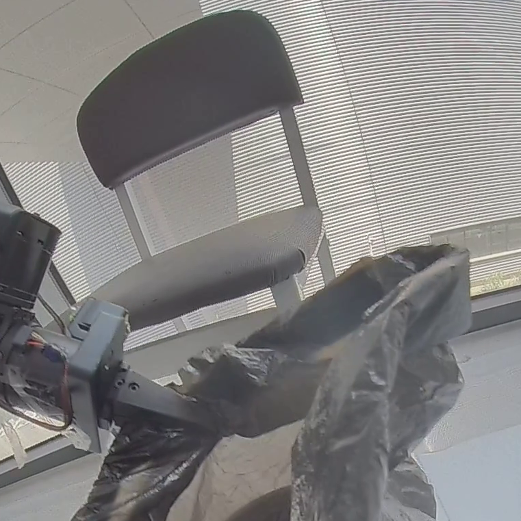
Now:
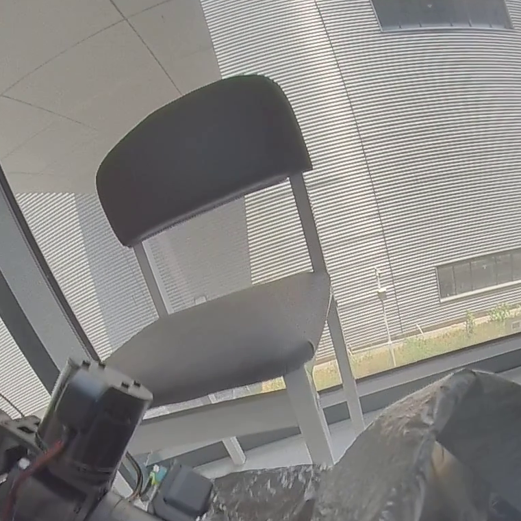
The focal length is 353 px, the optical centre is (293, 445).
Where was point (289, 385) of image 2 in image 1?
[277, 301]
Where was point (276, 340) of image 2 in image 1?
[263, 250]
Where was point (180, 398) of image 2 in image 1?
[157, 318]
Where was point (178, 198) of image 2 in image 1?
[161, 136]
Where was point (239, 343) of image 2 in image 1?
[222, 260]
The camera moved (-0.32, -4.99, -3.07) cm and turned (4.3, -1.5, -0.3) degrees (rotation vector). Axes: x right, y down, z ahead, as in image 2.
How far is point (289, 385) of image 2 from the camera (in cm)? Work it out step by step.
Match in image 1: (277, 301)
Lens distortion: too large to triangulate
Depth by eye: about 34.5 cm
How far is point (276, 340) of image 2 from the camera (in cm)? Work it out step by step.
Match in image 1: (263, 250)
Lens distortion: too large to triangulate
Depth by eye: about 34.4 cm
